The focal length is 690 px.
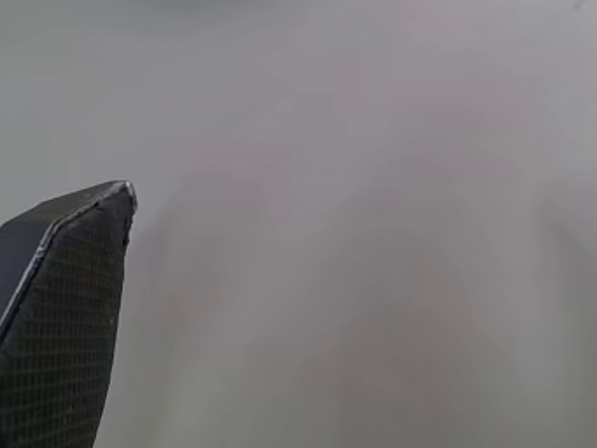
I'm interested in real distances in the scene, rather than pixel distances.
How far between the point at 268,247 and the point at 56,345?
0.056m

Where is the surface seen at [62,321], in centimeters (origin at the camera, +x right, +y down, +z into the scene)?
(-2.5, 1.0, 7.4)

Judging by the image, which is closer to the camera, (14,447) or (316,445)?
(14,447)

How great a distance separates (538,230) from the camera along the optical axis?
0.119 m

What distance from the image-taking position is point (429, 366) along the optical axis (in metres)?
0.111

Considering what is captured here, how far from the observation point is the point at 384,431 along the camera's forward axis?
0.349 ft

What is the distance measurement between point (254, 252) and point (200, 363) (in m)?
0.022

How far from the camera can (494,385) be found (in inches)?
4.22

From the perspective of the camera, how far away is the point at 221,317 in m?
0.116

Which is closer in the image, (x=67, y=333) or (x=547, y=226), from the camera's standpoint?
(x=67, y=333)

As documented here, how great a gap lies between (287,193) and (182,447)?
0.160 feet

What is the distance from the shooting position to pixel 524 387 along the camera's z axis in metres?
0.106

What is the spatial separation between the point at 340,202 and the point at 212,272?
0.027 m

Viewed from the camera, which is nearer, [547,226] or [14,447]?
[14,447]

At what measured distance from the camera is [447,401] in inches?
4.24

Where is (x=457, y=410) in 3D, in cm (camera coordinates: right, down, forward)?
(2.4, 2.8, 10.6)

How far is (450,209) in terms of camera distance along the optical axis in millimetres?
125

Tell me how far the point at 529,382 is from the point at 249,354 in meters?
0.043

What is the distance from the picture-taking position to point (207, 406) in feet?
0.350

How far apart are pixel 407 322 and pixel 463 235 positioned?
0.063 feet

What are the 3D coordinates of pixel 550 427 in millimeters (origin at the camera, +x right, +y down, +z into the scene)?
(36, 29, 101)
